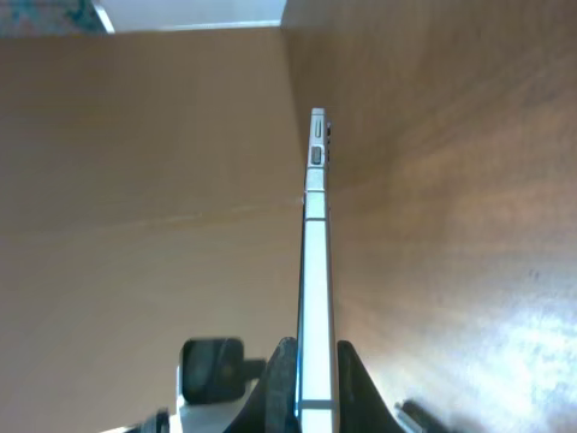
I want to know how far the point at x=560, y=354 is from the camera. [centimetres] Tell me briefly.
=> 26.0 cm or so.
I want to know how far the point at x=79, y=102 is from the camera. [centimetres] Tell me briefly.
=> 83.9 cm or so.
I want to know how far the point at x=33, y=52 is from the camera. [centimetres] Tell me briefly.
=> 83.2 cm or so.
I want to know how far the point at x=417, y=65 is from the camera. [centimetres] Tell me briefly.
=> 38.1 cm or so.
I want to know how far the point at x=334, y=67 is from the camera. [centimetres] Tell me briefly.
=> 60.1 cm or so.
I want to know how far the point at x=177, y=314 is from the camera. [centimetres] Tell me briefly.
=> 83.9 cm or so.
